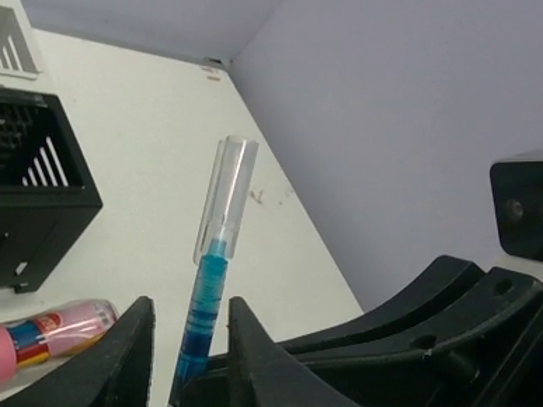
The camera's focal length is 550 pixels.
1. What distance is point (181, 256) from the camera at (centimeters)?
60 cm.
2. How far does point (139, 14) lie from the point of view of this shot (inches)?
31 in.
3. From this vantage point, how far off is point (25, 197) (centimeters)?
34 cm.
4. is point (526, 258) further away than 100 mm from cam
Yes.
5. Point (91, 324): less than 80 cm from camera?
Yes.
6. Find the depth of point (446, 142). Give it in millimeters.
758 mm.
